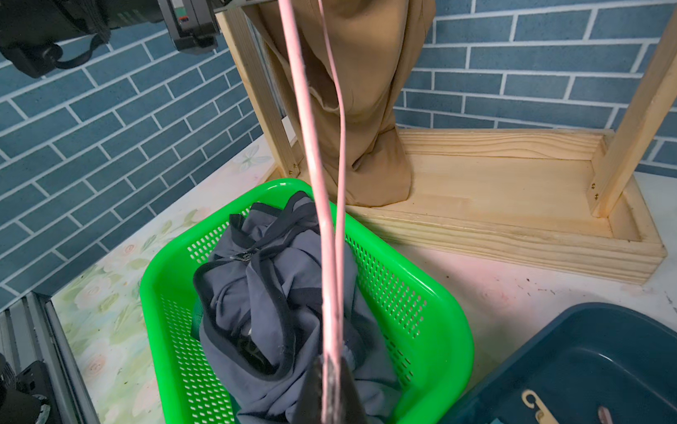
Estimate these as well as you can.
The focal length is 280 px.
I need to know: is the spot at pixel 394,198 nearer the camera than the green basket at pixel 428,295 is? nope
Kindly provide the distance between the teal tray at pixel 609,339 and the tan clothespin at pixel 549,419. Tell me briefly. I'd say 10.2 cm.
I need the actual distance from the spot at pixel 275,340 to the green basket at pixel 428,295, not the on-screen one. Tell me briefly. 15.6 cm
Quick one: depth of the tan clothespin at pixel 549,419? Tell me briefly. Roughly 25.2 cm.
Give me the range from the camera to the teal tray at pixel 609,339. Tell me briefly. It's about 28.8 cm away.
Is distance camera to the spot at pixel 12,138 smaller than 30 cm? nope
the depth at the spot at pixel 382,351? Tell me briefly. It's roughly 30.8 cm from the lens.
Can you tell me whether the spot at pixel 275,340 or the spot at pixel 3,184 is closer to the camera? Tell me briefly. The spot at pixel 275,340 is closest.
